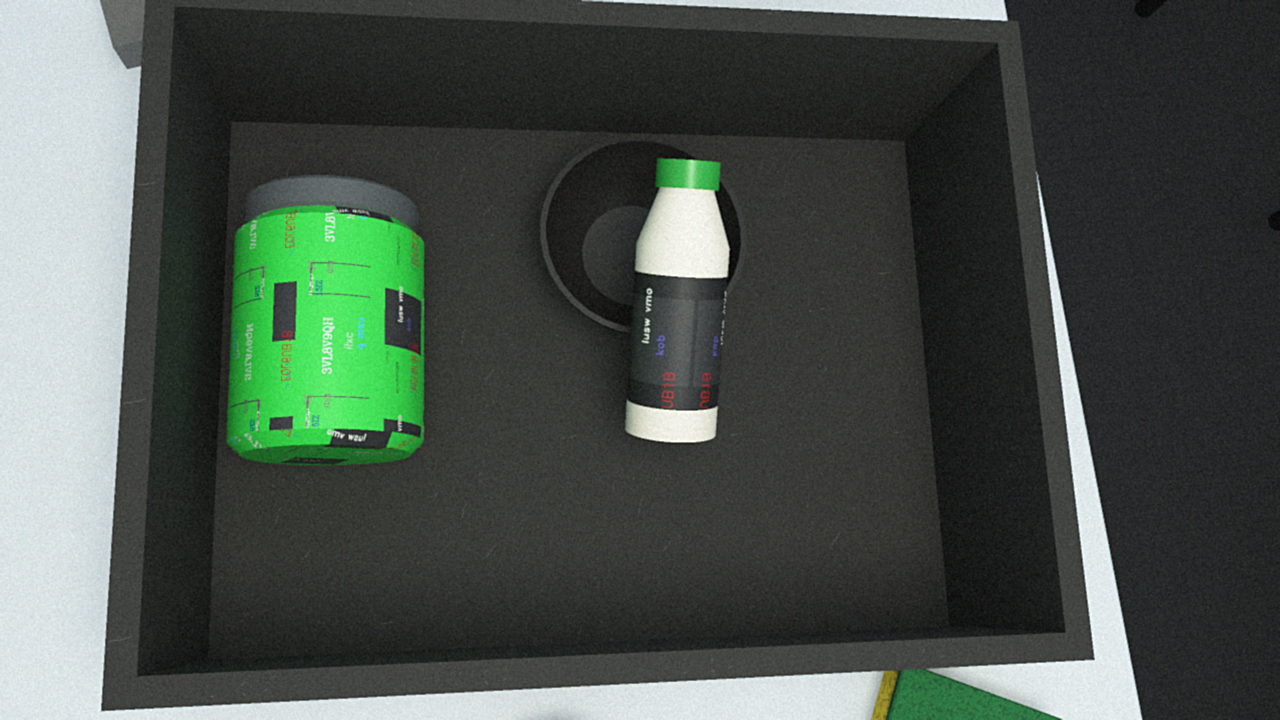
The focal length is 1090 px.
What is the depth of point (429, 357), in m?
0.57
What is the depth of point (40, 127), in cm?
56.7
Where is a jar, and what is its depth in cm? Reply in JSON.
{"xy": [327, 324], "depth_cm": 47.7}
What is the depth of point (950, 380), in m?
0.58
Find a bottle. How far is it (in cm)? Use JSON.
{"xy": [678, 307], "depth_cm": 50.3}
